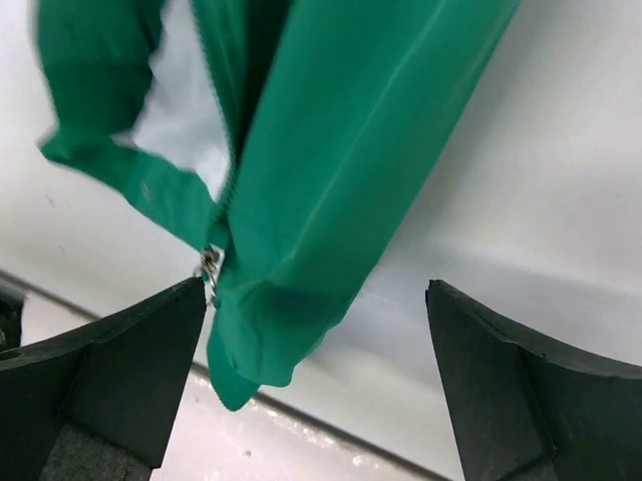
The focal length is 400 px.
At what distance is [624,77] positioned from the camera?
0.18 m

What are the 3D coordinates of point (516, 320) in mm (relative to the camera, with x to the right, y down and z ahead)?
(104, 46, 218)

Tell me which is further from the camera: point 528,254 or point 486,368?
point 528,254

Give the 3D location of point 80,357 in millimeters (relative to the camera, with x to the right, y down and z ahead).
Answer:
(-49, 24, 77)

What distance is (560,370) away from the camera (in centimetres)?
6.8

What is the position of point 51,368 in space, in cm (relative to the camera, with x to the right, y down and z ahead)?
(-4.9, 2.3, 6.9)

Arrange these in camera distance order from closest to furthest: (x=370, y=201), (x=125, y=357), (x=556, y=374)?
(x=556, y=374)
(x=125, y=357)
(x=370, y=201)

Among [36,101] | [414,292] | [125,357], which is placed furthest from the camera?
[36,101]

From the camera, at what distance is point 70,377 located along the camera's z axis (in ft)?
0.24

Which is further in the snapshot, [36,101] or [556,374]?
[36,101]

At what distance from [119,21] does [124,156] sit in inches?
2.96

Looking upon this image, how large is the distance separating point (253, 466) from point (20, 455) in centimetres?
27.1

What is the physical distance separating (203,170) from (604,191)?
0.660ft

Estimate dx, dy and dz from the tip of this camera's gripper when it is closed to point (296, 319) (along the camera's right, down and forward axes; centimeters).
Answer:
(-0.9, 1.7, 2.5)

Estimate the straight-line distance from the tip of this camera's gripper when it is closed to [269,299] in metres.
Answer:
0.03

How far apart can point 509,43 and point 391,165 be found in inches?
4.10

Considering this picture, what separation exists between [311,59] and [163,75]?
0.10 m

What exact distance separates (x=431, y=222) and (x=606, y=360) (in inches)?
5.87

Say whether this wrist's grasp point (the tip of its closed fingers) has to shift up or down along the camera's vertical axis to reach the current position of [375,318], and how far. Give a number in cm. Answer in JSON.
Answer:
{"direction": "down", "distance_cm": 3.1}

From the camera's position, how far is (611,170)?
190 millimetres

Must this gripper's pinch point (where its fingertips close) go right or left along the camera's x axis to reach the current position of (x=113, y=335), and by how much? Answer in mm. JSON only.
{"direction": "left", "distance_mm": 44}

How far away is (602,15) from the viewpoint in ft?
0.59

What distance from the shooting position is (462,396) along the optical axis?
4.28 inches

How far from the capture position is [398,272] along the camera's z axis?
0.23 metres

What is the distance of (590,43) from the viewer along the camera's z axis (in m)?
0.18

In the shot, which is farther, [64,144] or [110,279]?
[110,279]

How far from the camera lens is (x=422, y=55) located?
135mm
